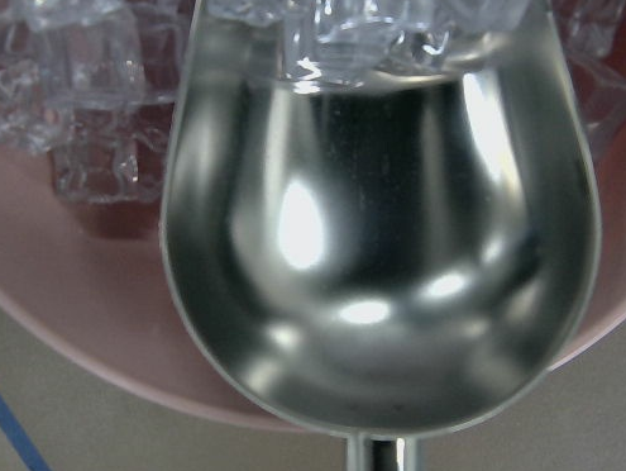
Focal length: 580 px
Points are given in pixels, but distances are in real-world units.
Prompt: Report the point-to-point distance between the spot at <244, 417> and the spot at <243, 260>.
Response: approximately 4.1 centimeters

Prompt: If you stretched a string from the spot at <220, 272> straight to the spot at <519, 410>, how long would it be?
Response: approximately 17.5 centimeters

Prompt: Of the spot at <519, 410> and the spot at <612, 223>, which is a longer way from the camera?
Response: the spot at <519, 410>

